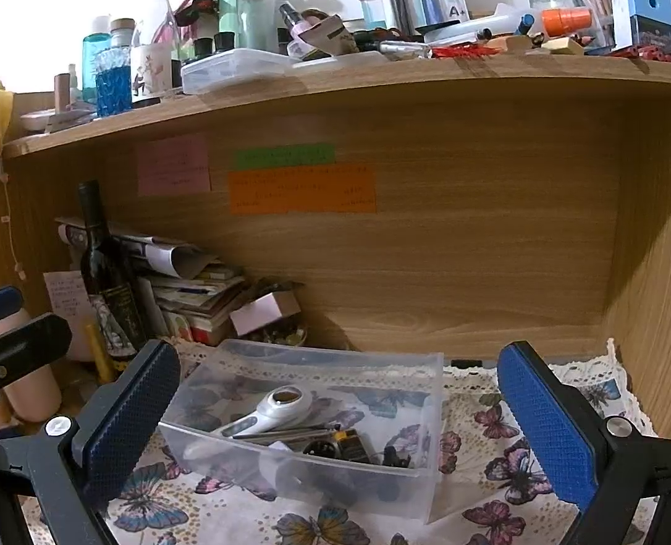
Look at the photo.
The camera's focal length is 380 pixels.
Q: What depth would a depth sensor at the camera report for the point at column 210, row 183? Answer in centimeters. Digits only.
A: 52.0
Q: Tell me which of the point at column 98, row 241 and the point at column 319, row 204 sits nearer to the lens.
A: point at column 98, row 241
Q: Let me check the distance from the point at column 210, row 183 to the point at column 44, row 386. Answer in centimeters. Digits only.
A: 38.3
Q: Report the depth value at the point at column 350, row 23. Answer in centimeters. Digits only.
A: 36.2
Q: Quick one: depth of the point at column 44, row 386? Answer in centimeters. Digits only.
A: 39.1
